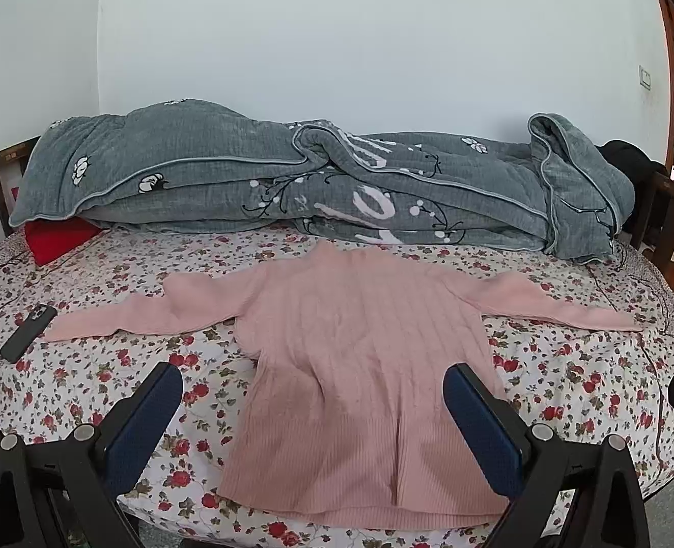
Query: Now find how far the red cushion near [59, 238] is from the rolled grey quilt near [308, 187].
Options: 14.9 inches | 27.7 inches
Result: 27.7 inches
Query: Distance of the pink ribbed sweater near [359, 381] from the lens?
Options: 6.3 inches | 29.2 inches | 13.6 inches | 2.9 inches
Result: 13.6 inches
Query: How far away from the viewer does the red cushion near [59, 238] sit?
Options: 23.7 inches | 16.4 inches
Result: 23.7 inches
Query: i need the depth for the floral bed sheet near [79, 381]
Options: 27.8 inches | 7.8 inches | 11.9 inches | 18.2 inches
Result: 11.9 inches
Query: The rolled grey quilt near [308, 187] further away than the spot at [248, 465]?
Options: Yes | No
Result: Yes
